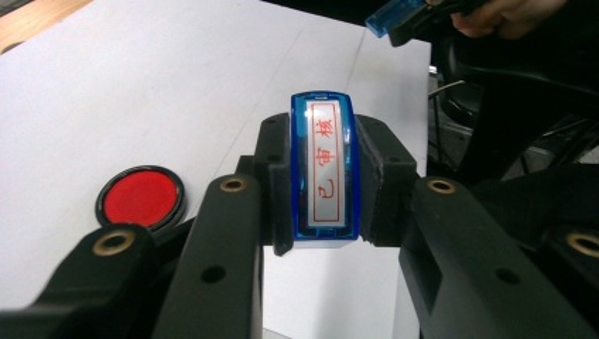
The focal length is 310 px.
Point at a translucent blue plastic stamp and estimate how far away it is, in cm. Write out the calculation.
Pixel: (325, 165)
Edge pixels: (325, 92), (325, 246)
Apparent span = 246 − 92 = 154 px
Real span ≈ 5.4 cm
Depth = focal length × real span / apparent span = 310 × 5.4 / 154 = 10.9 cm
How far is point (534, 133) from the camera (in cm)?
37.4
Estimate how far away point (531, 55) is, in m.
0.319
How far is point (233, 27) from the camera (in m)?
0.446
